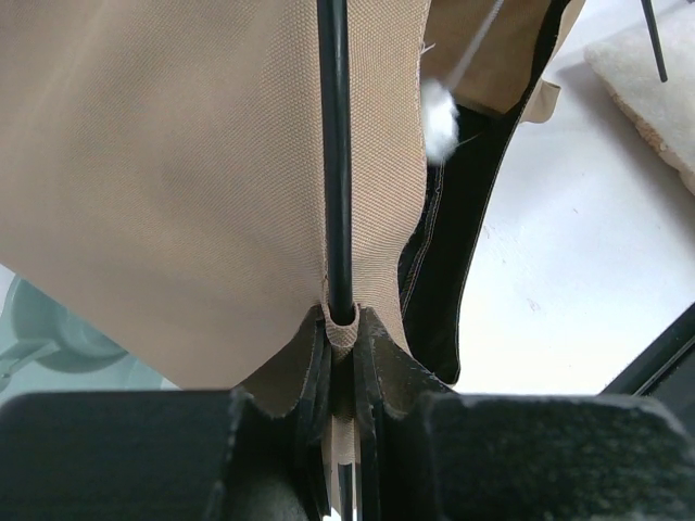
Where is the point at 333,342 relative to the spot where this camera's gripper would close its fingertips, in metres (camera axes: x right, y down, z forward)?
(-0.003, 0.003, -0.035)

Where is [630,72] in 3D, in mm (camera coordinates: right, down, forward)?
(324, -225, 485)

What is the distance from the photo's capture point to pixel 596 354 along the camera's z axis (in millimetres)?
467

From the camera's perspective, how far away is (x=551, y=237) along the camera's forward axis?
49.4cm

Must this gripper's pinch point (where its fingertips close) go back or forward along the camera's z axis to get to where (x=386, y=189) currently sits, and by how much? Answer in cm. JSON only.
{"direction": "back", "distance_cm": 3.3}

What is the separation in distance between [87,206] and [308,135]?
0.12 m

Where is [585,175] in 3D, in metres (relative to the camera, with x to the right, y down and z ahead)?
(0.290, -0.113, 0.518)

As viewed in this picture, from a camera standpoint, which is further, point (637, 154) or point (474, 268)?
point (637, 154)

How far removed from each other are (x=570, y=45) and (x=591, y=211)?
24.0 centimetres

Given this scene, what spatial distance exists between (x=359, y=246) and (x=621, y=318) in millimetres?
478

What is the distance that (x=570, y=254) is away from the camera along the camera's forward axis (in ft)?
1.61

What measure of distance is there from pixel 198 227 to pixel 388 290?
74mm

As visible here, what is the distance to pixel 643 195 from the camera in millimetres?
519

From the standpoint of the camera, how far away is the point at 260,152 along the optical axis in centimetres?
12.6

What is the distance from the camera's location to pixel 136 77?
15.5 cm

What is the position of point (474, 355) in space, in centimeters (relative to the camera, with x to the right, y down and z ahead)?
(13.2, 9.4, 45.2)

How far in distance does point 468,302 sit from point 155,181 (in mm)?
373

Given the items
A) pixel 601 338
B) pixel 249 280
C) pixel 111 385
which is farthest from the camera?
pixel 601 338

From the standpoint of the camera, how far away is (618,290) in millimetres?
487

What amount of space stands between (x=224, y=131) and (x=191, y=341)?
0.347 feet

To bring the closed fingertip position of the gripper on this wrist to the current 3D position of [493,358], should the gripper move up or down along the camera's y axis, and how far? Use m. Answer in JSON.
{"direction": "down", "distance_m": 0.080}

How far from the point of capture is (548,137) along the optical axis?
1.728 feet

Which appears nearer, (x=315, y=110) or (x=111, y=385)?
(x=315, y=110)

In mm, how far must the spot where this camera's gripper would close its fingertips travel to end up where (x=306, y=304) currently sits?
16

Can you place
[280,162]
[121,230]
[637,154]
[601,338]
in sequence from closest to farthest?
[280,162] < [121,230] < [601,338] < [637,154]

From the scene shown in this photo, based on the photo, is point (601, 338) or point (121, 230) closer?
point (121, 230)

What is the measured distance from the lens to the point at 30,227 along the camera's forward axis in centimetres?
20.4
